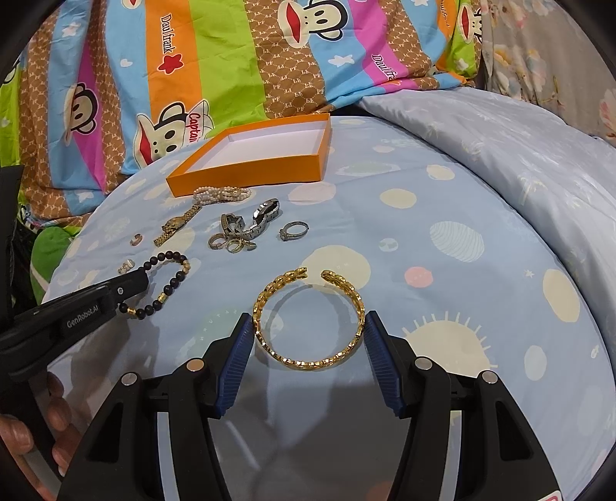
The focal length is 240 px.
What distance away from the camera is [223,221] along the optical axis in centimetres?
20.6

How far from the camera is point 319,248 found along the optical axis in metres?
0.178

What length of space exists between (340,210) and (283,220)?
5.1cm

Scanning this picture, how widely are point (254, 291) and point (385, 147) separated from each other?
0.269 m

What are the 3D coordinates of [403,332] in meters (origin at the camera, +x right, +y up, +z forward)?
(0.054, -0.041, 0.125)

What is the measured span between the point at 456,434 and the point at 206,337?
6.25 inches

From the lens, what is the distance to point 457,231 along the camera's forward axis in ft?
0.560

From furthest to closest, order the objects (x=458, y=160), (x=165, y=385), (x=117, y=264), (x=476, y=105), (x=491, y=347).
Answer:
(x=476, y=105)
(x=458, y=160)
(x=117, y=264)
(x=491, y=347)
(x=165, y=385)

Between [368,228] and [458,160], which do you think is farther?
[458,160]

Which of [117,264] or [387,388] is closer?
[387,388]

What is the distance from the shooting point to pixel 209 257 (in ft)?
0.627

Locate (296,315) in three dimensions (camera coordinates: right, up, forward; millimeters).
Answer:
(-8, -34, 143)

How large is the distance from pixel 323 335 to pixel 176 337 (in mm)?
102

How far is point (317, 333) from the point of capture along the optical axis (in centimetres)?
13.3

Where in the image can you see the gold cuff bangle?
(308, 318)

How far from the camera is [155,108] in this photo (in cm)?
39.0

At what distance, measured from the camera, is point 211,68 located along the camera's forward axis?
1.317ft

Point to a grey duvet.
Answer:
(519, 154)

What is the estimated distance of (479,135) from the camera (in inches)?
9.56
